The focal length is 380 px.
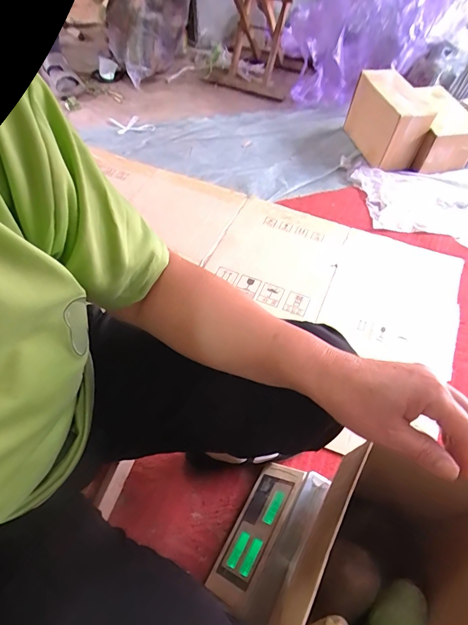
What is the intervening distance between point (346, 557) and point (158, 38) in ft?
6.06

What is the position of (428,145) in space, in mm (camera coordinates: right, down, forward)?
(601, -505, 1230)

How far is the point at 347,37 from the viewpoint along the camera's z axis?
141.5 cm

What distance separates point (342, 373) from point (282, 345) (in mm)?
51

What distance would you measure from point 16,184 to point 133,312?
0.504 feet

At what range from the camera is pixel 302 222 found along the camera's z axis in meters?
1.11

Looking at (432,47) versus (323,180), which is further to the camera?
(432,47)

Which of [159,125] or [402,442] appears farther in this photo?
[159,125]

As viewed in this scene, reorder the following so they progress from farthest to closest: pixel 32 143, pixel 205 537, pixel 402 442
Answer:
pixel 205 537 > pixel 402 442 > pixel 32 143

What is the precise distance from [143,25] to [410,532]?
1.79m

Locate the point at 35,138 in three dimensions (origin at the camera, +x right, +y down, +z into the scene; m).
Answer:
(-0.115, -0.098, 0.231)

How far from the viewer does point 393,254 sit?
104.2cm

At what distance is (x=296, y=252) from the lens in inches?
42.33

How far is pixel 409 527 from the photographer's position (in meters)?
0.47

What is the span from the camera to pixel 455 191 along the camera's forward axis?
4.016 feet

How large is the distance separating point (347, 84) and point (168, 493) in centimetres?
146.5

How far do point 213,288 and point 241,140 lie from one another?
1220mm

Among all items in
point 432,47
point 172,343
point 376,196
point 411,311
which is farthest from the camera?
point 432,47

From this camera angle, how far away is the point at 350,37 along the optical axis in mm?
1422

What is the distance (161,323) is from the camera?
35.4 centimetres

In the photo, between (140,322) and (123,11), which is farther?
(123,11)

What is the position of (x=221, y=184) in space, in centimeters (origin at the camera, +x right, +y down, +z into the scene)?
(-4.1, -38.8, 123.0)

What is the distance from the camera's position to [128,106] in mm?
1530
